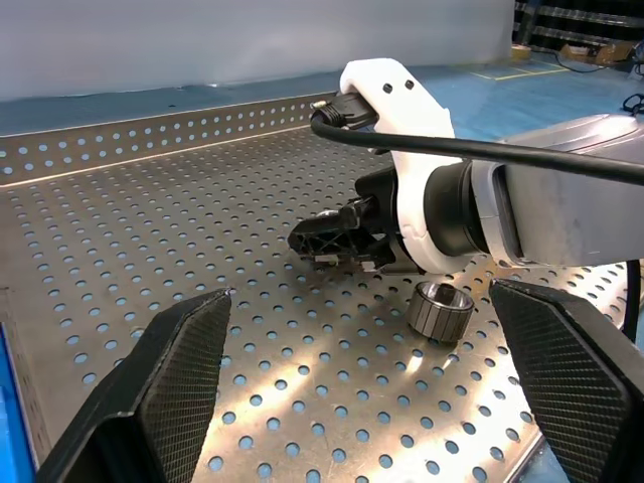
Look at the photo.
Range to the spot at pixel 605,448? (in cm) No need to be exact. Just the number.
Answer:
6
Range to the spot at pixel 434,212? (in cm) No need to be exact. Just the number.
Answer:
20
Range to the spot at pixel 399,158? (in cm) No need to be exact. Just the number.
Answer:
21
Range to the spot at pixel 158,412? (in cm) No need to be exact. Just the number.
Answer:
6
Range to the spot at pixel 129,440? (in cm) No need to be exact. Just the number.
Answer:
6
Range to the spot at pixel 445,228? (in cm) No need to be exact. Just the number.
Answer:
20
